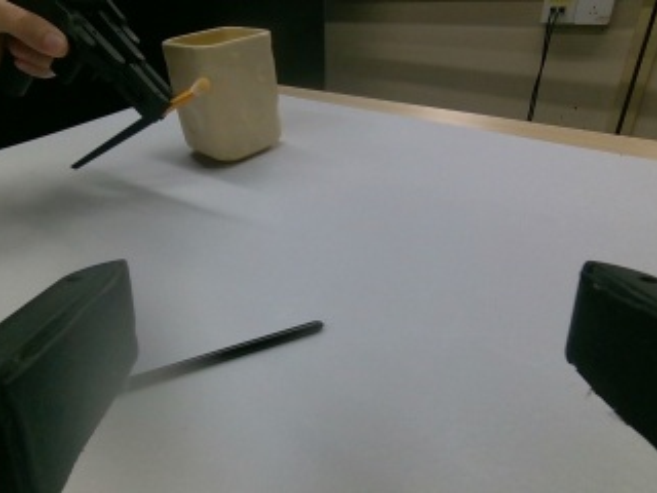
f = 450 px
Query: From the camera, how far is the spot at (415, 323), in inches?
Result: 9.5 in
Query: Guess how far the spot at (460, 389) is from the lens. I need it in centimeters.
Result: 20.5 cm
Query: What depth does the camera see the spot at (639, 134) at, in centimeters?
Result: 134.3 cm
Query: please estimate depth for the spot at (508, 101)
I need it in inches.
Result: 58.7 in
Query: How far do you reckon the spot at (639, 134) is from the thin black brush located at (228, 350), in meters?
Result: 1.523 m
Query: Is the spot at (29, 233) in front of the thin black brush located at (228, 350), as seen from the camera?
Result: no
